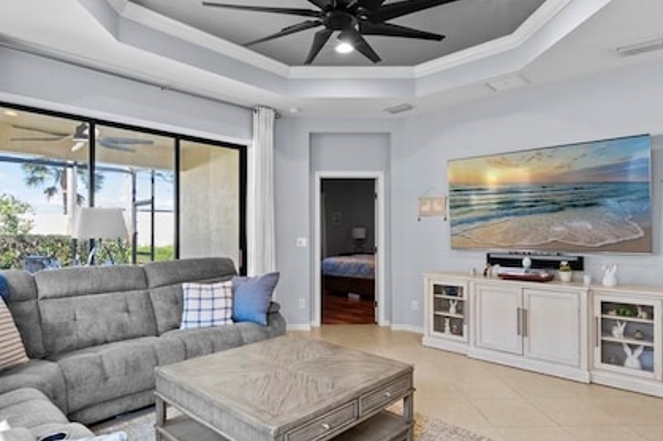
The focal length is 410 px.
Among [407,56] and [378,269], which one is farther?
[378,269]

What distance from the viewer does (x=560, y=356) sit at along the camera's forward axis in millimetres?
3663

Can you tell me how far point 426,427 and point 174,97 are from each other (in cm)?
389

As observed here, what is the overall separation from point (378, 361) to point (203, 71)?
303 centimetres

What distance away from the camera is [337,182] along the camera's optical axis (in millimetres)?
9832

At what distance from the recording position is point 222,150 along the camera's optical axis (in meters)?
5.12

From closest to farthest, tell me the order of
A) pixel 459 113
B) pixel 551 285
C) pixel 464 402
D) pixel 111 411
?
pixel 111 411 → pixel 464 402 → pixel 551 285 → pixel 459 113

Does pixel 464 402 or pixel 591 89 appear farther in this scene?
pixel 591 89

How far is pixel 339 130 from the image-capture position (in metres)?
5.47

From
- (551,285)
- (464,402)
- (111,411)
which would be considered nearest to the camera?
(111,411)

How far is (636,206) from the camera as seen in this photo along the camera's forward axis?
3678 millimetres

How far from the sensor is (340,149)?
557 cm

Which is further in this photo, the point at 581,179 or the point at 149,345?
the point at 581,179

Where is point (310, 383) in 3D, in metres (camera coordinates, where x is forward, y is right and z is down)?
(2.05, -0.11, 0.83)

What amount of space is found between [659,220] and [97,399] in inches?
181

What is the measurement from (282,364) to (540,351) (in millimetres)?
2638

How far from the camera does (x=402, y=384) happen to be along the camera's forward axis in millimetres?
2264

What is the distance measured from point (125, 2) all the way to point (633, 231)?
4.65 m

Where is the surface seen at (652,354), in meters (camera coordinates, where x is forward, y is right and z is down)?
(3.31, 2.52, 1.07)

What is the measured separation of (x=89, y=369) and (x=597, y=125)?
4.67m

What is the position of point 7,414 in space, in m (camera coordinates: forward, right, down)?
(1.78, -1.46, 0.88)

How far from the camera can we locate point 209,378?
2099mm

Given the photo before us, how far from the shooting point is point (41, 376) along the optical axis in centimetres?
222
